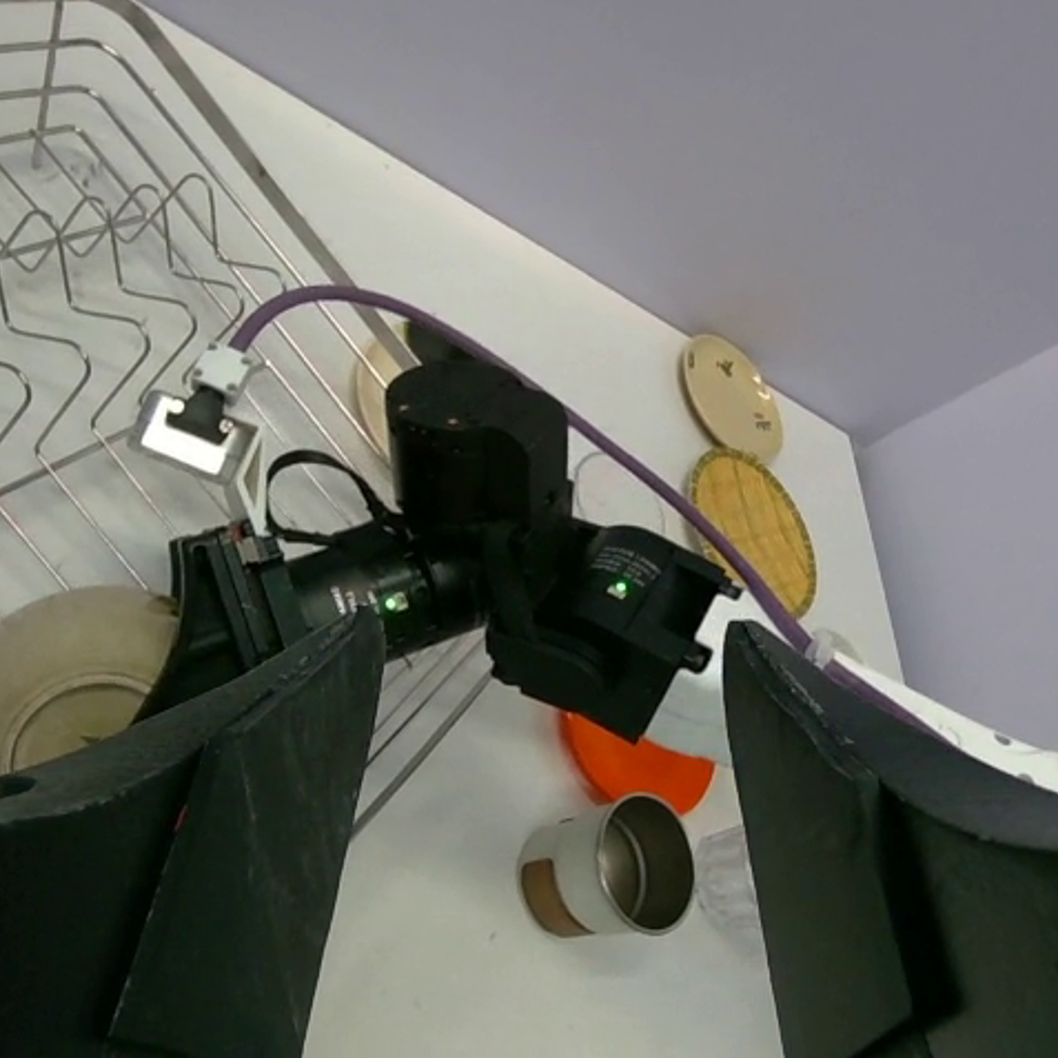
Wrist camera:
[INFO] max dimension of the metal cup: 0.105 meters.
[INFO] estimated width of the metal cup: 0.071 meters.
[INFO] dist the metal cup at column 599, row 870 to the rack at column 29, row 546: 0.332 meters.
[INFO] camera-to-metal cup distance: 0.468 meters.
